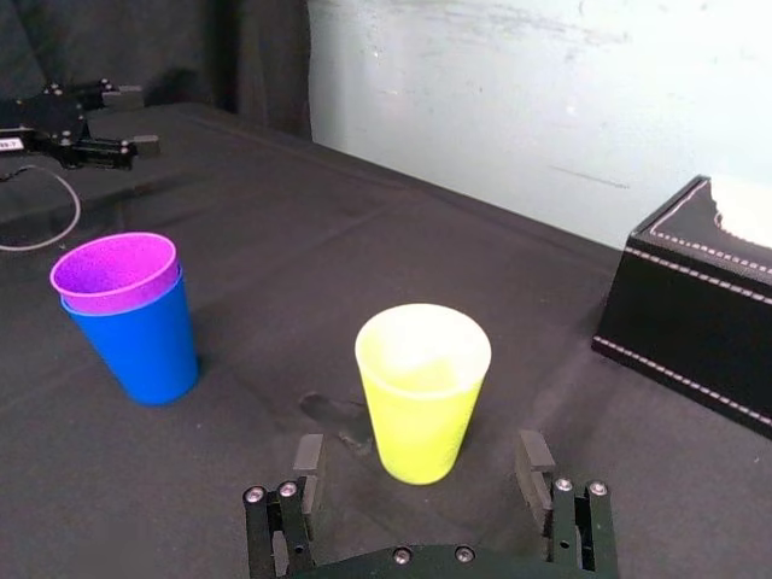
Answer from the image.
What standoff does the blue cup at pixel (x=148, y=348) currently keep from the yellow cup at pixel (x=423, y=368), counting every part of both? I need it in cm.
11 centimetres
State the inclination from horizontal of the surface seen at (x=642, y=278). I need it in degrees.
89°
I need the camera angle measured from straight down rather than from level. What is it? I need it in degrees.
54°
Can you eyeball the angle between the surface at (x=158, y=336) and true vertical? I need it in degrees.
8°
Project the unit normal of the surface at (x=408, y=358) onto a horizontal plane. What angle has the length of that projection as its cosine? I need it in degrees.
4°
